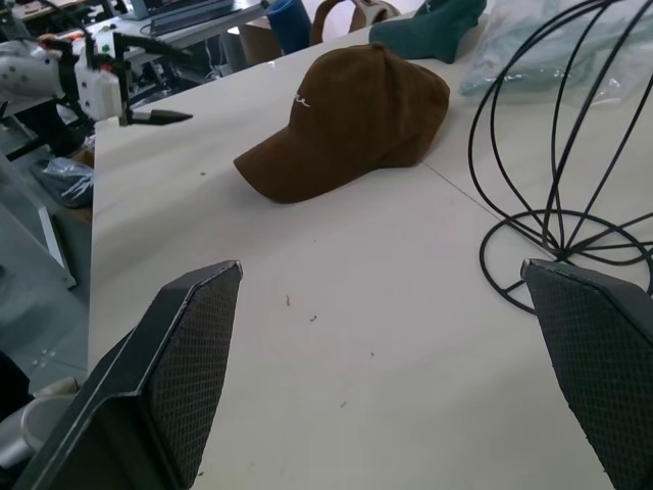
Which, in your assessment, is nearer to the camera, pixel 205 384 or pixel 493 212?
pixel 205 384

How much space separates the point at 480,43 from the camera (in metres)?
0.58

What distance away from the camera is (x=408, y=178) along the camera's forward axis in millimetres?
460

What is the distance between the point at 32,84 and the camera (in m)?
0.43

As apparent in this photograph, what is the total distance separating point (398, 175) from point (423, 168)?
0.03m

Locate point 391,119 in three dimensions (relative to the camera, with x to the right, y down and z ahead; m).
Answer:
(0.080, -0.143, 0.457)

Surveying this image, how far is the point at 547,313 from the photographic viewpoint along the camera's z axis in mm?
93

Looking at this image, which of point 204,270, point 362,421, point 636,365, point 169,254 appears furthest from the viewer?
point 169,254

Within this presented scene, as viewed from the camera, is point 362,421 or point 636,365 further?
point 362,421

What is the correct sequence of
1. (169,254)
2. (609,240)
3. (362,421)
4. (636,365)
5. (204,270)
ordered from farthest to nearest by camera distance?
(169,254), (609,240), (362,421), (204,270), (636,365)

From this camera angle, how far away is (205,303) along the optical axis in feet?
0.25

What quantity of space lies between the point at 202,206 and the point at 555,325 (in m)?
0.45

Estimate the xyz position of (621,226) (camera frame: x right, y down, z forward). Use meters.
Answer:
(0.250, -0.016, 0.330)

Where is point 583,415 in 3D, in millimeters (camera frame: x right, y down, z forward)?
(52, 34, 79)

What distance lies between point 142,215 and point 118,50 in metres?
0.19

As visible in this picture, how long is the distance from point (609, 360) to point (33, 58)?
0.54 metres

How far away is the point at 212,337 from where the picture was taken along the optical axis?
8.0cm

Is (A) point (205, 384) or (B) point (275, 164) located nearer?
(A) point (205, 384)

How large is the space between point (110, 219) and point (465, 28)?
622 mm

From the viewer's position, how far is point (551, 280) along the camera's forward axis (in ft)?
0.29

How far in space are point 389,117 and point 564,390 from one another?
41.2 centimetres

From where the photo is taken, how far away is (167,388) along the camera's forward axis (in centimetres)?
6.2

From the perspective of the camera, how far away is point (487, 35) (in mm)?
578
